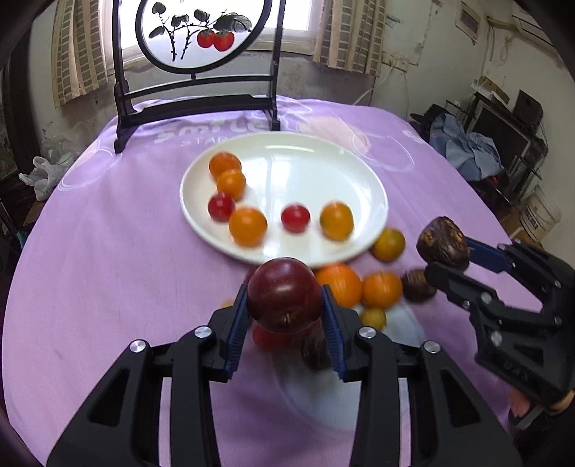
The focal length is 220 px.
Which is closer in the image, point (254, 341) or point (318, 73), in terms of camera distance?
point (254, 341)

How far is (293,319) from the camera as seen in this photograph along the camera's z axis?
0.314 ft

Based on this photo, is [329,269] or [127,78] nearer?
[329,269]

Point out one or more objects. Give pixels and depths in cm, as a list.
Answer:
- white plate (373, 201): 26.4 cm

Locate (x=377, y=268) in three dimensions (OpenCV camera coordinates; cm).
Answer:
(10.3, 3.6, 22.8)

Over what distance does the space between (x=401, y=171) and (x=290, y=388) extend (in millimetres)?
392

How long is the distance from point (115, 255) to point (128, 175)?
15.6 cm

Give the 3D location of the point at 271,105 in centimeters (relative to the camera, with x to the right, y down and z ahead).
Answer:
(-2.6, -27.2, 40.0)

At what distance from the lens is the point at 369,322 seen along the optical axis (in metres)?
0.169

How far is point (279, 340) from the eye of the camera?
0.154 m

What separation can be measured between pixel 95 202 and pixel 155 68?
0.900 metres

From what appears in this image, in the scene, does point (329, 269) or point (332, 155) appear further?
point (332, 155)

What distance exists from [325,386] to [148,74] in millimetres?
1225

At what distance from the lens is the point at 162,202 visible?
25.3 cm

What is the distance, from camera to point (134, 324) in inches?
6.20

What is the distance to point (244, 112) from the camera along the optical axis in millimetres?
448

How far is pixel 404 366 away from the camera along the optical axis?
0.061 metres

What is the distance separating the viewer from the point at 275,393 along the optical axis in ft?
0.465
